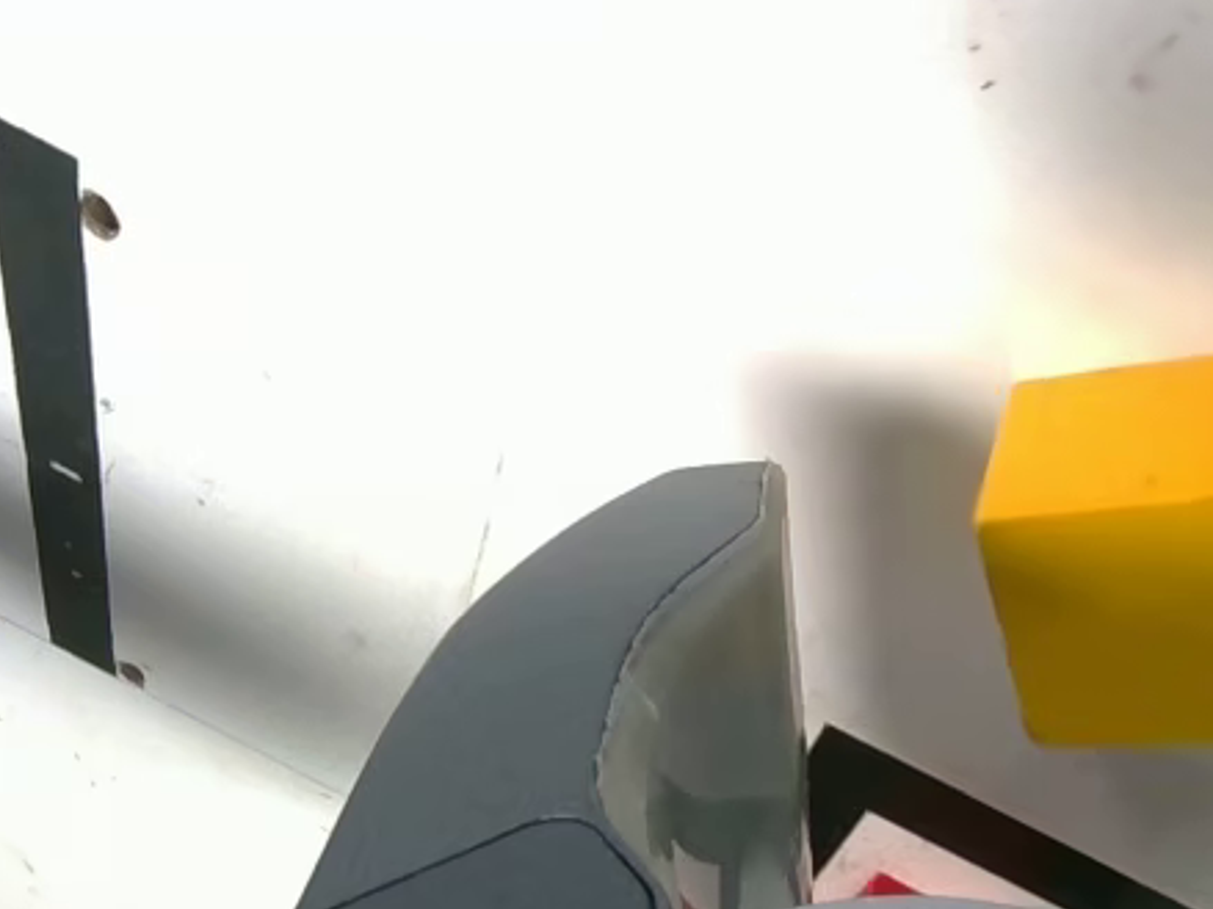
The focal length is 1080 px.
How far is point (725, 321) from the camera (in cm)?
17.6
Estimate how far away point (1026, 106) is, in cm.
14.5
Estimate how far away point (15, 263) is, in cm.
21.4
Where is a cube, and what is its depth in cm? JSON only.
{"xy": [1161, 545], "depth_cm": 13.2}
